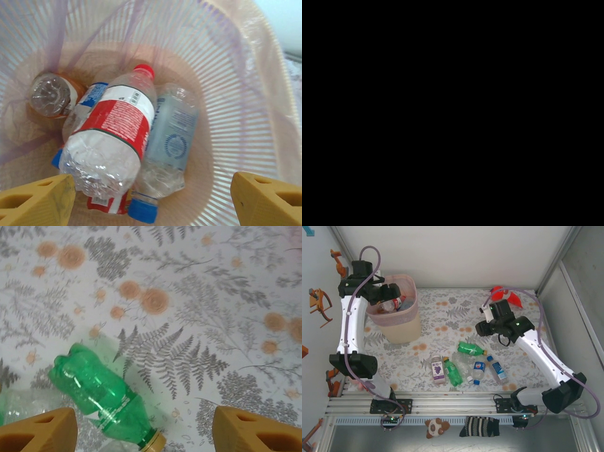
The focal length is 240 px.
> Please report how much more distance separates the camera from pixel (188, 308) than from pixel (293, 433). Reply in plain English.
Roughly 281 mm farther from the camera.
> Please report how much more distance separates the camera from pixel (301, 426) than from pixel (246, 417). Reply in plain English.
Roughly 241 mm farther from the camera.
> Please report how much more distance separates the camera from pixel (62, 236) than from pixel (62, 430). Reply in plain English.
Roughly 292 mm farther from the camera.
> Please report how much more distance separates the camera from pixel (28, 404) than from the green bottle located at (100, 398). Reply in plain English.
Roughly 44 mm farther from the camera.
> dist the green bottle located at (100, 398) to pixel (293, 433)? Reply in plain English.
Looks like 222 mm.
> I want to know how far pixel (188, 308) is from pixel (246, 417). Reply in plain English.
Best guess: 280 mm.
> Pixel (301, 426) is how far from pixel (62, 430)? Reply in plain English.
That's roughly 343 mm.
